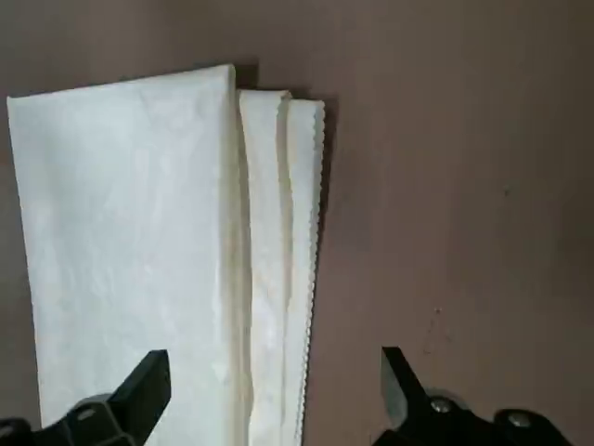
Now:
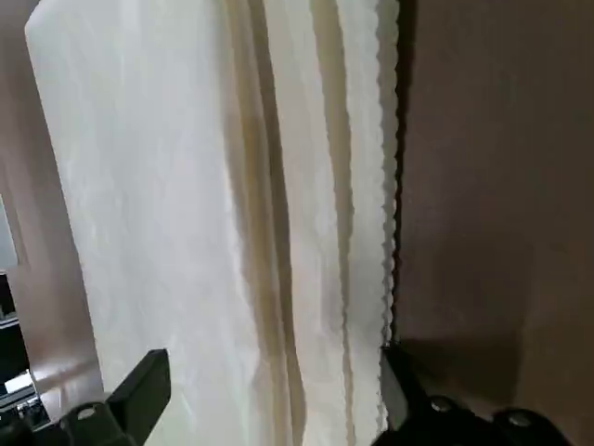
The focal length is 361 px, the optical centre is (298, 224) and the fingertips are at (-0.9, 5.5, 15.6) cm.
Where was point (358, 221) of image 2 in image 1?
[295, 290]
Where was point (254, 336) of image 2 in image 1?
[226, 356]
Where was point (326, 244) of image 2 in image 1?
[276, 303]
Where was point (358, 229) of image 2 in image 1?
[294, 294]
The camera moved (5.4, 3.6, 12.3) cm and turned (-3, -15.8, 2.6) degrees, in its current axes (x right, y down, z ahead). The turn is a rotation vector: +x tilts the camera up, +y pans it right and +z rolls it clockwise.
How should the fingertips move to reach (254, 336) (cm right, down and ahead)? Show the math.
Match in image 1: (226, 356)
Lens distortion: small
Corrected for the turn = (226, 356) rotated by (3, 15.8, -2.6) degrees = (332, 334)
Disparity in x = 332 - 254 = 78 px
Pixels from centre = 332 - 298 = 34 px
Depth = (focal length × move right - pixels from centre × move ahead) / disparity = (361 × 5.4 - 34 × 12.3) / 78 = (1949.4 - 418.2) / 78 = 1531.2 / 78 = 19.6 cm
Right of the camera = (x - centre x) × depth / focal length = (254 - 298) × 19.6 / 361 = -2.4 cm
Down from the camera = (y - centre y) × depth / focal length = (336 - 224) × 19.6 / 361 = 6.1 cm
Offset = (right, down, depth) - fingertips = (-2.4, 6.1, 19.6) - (-0.9, 5.5, 15.6) = (-1.5, 0.6, 4.0) cm
Would closing now pinch that exact spot? no
